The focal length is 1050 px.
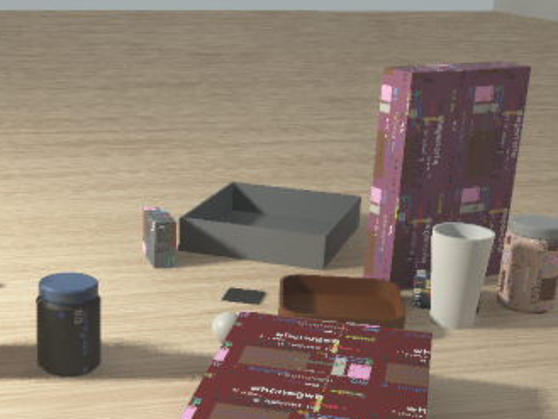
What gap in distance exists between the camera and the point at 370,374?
97.6 centimetres

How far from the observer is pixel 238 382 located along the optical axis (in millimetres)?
937

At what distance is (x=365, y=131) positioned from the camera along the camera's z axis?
2.499 m

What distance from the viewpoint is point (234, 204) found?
1743mm

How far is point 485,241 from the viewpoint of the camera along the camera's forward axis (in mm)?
1247
